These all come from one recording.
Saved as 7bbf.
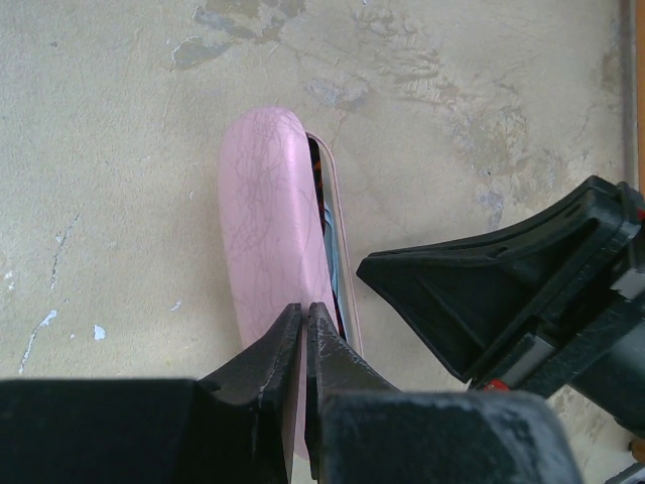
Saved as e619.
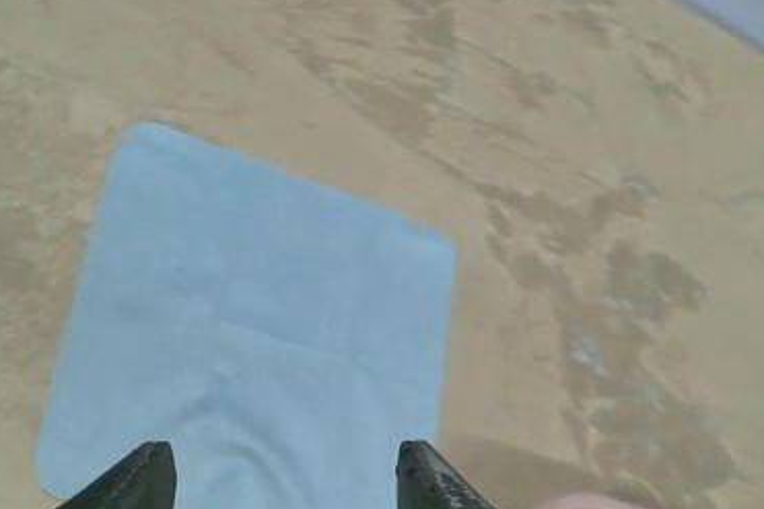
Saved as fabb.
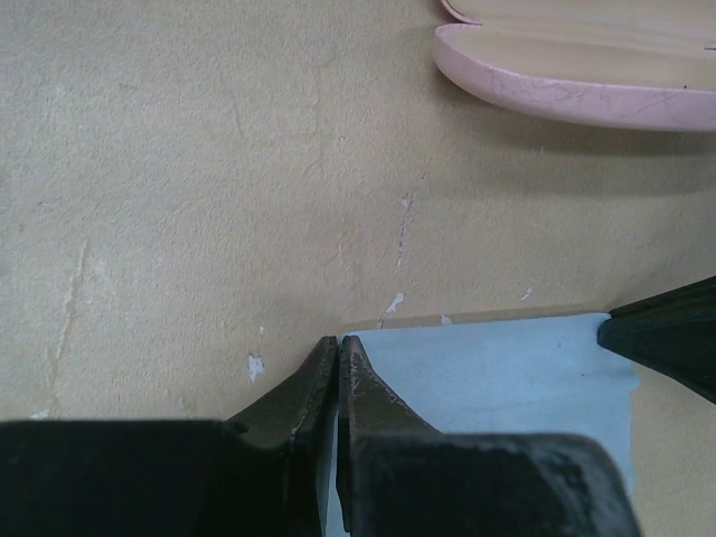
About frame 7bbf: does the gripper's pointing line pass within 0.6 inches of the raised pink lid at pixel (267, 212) no
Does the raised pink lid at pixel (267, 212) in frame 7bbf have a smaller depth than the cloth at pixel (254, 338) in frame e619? yes
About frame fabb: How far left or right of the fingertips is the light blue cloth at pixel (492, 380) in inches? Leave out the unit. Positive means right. 2.3
